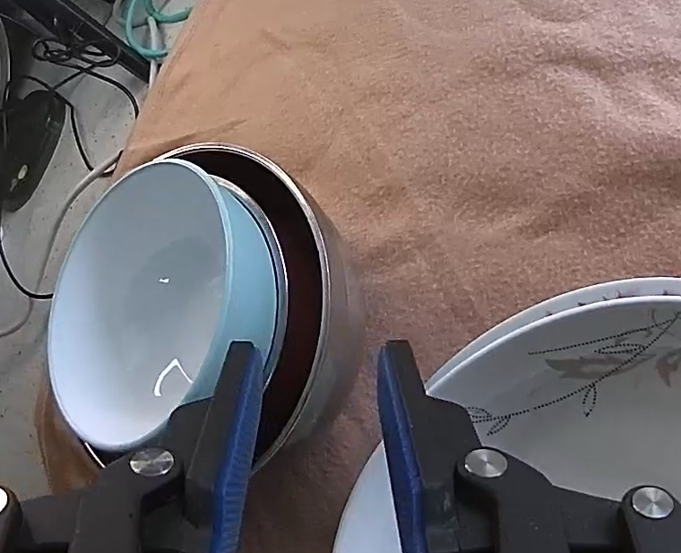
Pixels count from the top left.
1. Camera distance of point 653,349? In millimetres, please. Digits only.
149
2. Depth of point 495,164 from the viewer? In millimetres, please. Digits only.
228
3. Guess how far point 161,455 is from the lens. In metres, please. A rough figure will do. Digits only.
0.08
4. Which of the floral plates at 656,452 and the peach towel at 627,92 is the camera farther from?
peach towel
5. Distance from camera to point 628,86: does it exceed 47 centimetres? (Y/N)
N
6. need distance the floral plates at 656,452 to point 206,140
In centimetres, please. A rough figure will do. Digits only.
28
